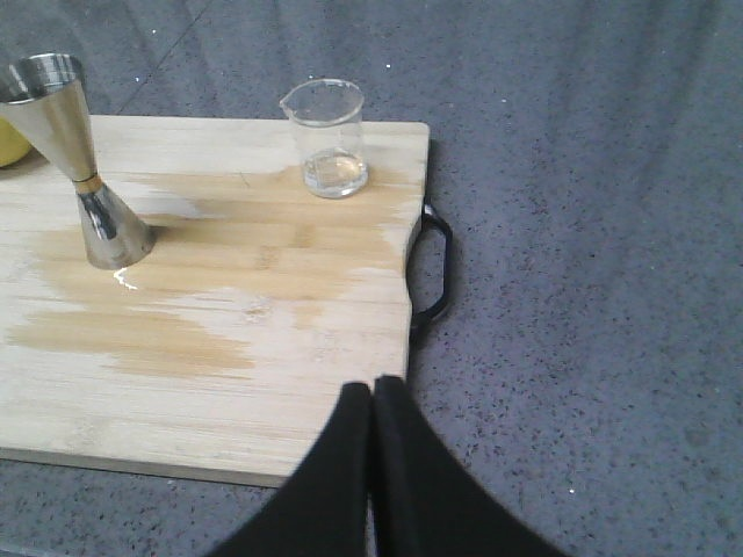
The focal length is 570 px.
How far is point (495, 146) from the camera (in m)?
0.432
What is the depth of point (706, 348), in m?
0.299
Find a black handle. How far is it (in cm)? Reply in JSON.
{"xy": [432, 219], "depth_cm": 36.7}
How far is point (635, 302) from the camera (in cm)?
32.3
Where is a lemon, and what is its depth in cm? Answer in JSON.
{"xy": [14, 145], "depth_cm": 40.9}
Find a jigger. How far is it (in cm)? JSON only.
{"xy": [42, 93], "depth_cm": 28.6}
